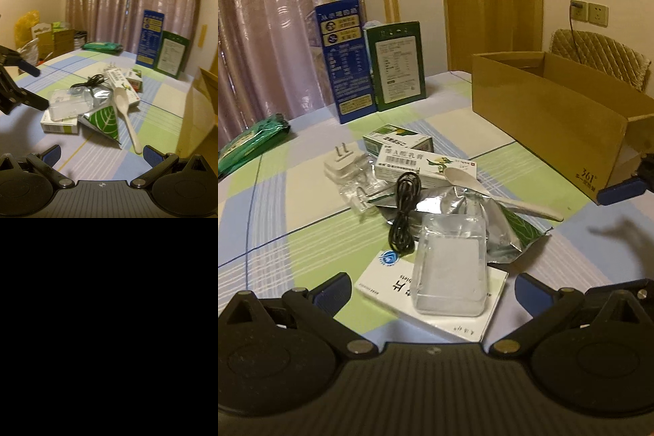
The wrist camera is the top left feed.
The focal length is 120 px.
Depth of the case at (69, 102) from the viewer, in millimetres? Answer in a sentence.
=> From the viewpoint of this photo, the case at (69, 102) is 259 millimetres away.
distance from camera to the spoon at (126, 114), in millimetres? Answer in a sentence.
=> The camera sees the spoon at (126, 114) at a depth of 266 millimetres.
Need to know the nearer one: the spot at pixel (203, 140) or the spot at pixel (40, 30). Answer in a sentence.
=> The nearer to the camera, of the spot at pixel (203, 140) and the spot at pixel (40, 30), is the spot at pixel (203, 140).
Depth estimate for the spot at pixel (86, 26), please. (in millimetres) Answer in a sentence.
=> In camera coordinates, the spot at pixel (86, 26) has a depth of 1500 millimetres.
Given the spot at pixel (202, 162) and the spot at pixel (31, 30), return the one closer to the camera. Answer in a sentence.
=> Of the spot at pixel (202, 162) and the spot at pixel (31, 30), the one in front from the camera's view is the spot at pixel (202, 162).
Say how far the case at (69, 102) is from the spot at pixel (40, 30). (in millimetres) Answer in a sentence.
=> The vector from the case at (69, 102) to the spot at pixel (40, 30) has a length of 1508 millimetres.
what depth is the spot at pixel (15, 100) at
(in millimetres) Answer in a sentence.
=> From the lens, the spot at pixel (15, 100) is about 113 millimetres away.
